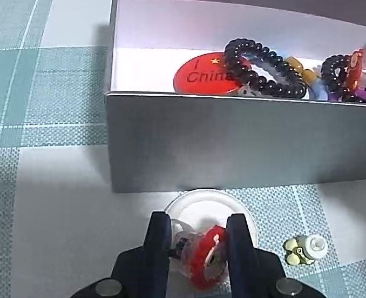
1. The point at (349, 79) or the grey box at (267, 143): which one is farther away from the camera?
My answer is the point at (349, 79).
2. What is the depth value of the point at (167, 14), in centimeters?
The point at (167, 14) sits about 18 centimeters away.
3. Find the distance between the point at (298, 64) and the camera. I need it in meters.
It's 0.20 meters away.
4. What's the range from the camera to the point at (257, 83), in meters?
I'd estimate 0.16 meters.
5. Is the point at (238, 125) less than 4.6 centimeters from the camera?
No
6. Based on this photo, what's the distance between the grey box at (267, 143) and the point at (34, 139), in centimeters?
roughly 11 centimeters
